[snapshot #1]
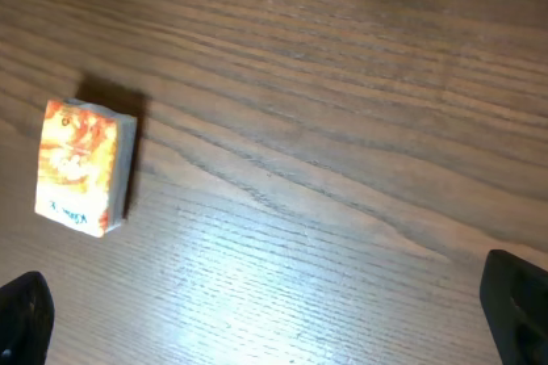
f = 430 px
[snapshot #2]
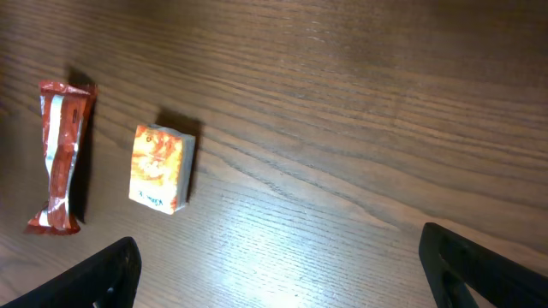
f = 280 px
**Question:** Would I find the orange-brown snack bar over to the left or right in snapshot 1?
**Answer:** Left.

